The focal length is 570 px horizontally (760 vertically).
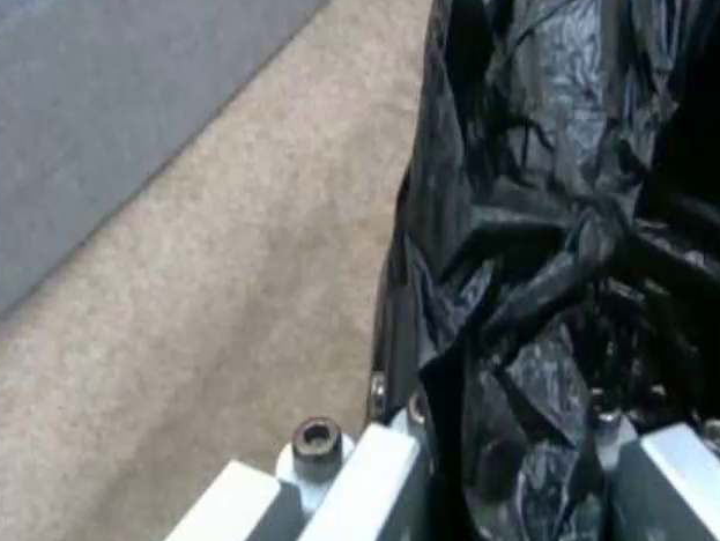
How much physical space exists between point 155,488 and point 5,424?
0.117 meters

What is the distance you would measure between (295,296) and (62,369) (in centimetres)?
18.3

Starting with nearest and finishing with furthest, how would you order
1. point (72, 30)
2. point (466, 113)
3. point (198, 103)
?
point (466, 113), point (72, 30), point (198, 103)

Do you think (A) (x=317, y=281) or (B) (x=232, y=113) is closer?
(A) (x=317, y=281)

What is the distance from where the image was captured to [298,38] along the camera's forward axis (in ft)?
2.196

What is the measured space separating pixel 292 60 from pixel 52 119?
28.1 centimetres

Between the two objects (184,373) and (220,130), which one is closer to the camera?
(184,373)

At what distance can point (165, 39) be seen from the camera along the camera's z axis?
1.625 feet

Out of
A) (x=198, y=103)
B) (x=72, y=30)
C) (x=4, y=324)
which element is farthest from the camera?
(x=198, y=103)

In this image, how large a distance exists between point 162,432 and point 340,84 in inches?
13.55

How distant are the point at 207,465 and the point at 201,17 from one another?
0.958ft

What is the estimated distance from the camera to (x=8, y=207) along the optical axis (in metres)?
0.433

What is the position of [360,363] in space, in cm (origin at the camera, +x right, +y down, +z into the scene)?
(0.2, 5.9, 48.2)

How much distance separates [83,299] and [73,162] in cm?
8.6

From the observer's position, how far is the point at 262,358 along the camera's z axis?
47.8 centimetres

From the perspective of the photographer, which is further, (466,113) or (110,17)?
(110,17)

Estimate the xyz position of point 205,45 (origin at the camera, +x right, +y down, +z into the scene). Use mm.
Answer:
(-140, -155, 538)

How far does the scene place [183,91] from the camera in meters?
0.536

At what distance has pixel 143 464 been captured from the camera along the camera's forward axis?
432 mm

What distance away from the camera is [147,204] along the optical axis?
542 millimetres

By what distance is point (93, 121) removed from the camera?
1.526ft

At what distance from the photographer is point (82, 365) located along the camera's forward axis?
0.465 m

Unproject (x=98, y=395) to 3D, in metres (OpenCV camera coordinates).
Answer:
(-0.198, 0.072, 0.455)
